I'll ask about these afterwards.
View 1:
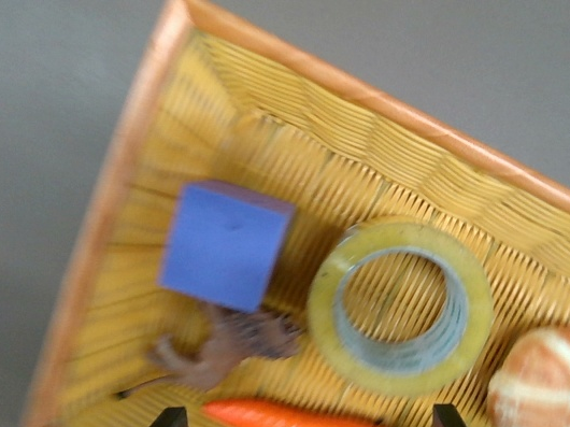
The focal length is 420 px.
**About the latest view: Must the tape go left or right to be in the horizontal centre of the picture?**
left

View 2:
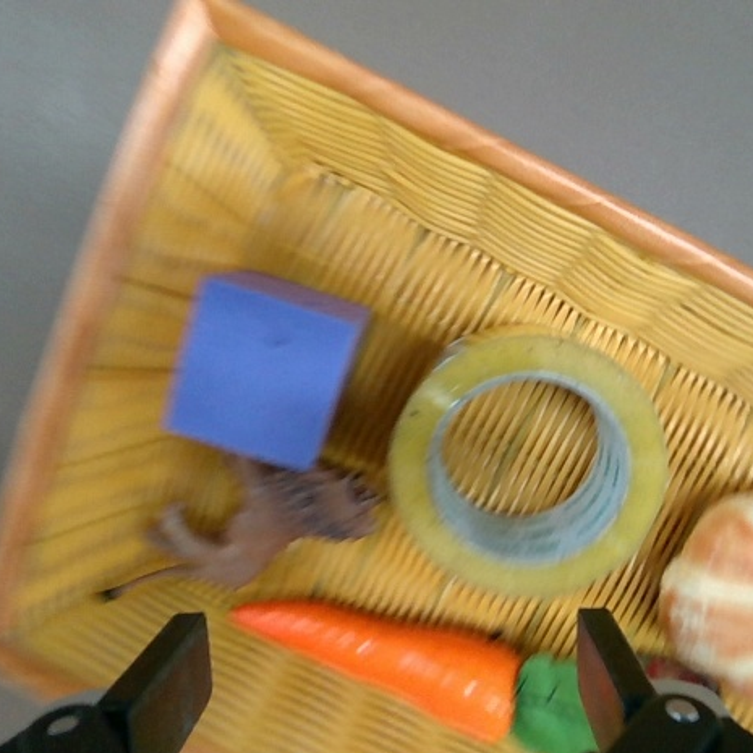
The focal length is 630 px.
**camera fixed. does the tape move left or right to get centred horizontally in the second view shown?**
left

